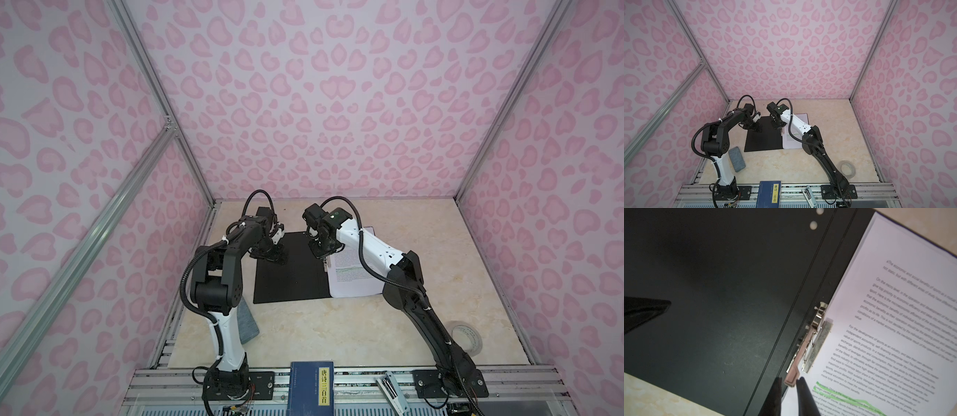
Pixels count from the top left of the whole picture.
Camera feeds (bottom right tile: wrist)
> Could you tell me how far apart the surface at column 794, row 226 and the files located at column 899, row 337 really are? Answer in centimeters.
Best guess: 17.7 cm.
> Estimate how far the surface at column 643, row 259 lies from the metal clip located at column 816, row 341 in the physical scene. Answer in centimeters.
I'd say 22.6 cm.
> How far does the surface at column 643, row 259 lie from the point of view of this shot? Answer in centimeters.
About 14.4 cm.
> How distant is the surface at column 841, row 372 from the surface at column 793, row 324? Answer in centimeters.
Around 8.9 cm.
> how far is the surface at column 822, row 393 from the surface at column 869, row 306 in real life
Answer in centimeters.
Approximately 12.4 cm.
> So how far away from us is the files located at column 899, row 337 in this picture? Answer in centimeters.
Looks like 15.5 cm.
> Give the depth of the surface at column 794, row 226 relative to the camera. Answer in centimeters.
Looks like 13.6 cm.
